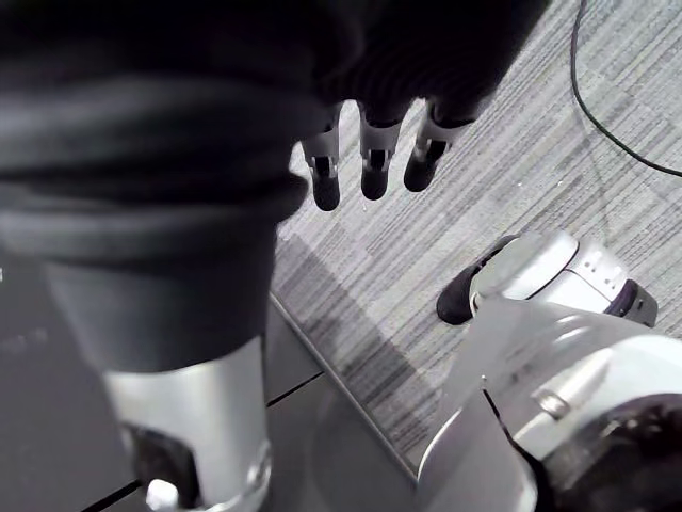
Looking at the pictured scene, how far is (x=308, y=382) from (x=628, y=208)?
58.1 centimetres

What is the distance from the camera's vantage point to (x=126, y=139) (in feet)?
0.14

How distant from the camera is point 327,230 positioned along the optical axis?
0.73 metres

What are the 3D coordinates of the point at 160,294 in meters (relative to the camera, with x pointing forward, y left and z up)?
(0.057, 0.031, -0.005)

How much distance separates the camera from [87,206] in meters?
0.05

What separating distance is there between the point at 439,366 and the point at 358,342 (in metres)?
0.17

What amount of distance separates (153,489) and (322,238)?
0.68 metres

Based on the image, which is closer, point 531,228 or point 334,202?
point 334,202

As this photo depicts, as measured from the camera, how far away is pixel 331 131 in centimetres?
13.4

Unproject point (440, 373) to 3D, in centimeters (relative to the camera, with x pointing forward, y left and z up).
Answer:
(62.5, -21.1, -20.5)

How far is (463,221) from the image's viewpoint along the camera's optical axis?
0.62m

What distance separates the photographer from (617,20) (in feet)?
1.67

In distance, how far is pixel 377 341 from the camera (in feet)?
2.23

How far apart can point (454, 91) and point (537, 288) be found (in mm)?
244

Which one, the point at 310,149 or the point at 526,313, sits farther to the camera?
the point at 526,313

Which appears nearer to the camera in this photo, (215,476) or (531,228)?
(215,476)

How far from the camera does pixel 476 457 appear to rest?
117 millimetres

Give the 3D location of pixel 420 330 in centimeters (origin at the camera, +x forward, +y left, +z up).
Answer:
(64.6, -17.8, -12.3)

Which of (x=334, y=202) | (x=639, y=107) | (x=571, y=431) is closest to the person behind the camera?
(x=571, y=431)

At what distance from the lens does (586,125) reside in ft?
1.77

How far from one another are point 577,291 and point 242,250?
0.30 metres

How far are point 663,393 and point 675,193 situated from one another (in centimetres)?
63.1

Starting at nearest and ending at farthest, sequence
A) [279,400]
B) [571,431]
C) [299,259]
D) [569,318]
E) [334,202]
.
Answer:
[571,431], [569,318], [334,202], [279,400], [299,259]
